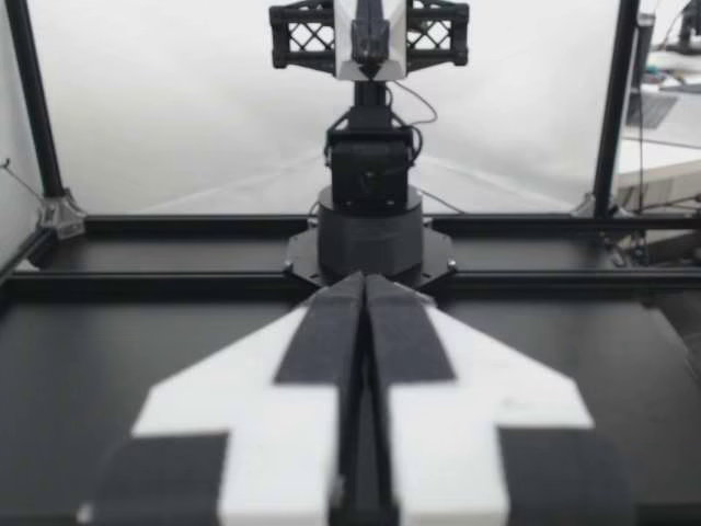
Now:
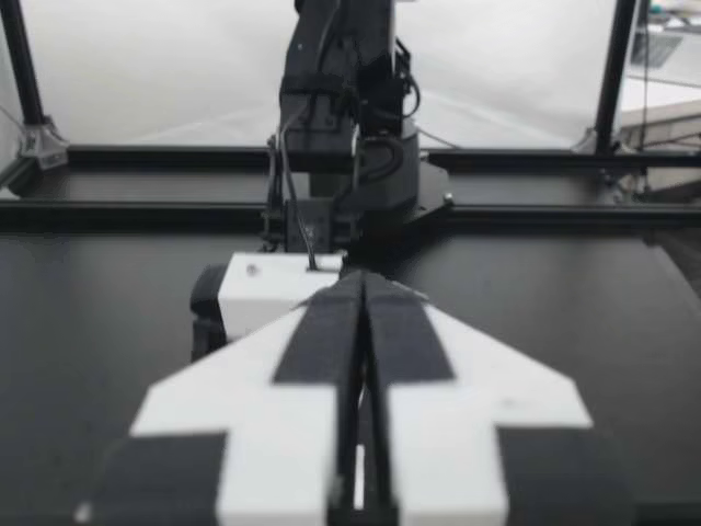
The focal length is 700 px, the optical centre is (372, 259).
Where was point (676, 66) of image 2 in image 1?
[672, 126]
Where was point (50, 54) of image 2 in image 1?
[70, 130]
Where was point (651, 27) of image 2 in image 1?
[646, 87]
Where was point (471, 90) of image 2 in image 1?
[472, 156]
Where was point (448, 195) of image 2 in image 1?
[452, 262]
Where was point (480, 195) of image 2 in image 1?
[483, 260]
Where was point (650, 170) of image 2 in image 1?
[648, 233]
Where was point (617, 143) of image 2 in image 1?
[615, 206]
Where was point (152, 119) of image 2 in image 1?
[166, 189]
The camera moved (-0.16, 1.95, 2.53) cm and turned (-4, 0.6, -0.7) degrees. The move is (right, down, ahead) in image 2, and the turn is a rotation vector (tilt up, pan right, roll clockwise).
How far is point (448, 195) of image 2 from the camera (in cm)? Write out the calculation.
Match in image 1: (452, 262)
Lens distortion: small
Corrected for the turn = (452, 262) rotated by (4, -0.6, 0.7) degrees = (445, 214)
Parallax in y = 214 − 195 = 19 px
Pixels from centre = 214 − 259 = -45 px
Depth = (focal length × move down − pixels from centre × move ahead) / parallax = (700 × 1.95 − (-45) × 2.53) / 19 = (1365 − (-113.85)) / 19 = 1478.85 / 19 = 77.8 cm
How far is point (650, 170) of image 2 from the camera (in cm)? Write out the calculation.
Match in image 1: (648, 233)
Lens distortion: small
Corrected for the turn = (648, 233) rotated by (4, -0.6, 0.7) degrees = (641, 187)
Parallax in y = 187 − 170 = 17 px
Pixels from centre = 187 − 259 = -72 px
Depth = (focal length × move down − pixels from centre × move ahead) / parallax = (700 × 1.95 − (-72) × 2.53) / 17 = (1365 − (-182.16)) / 17 = 1547.16 / 17 = 91.0 cm
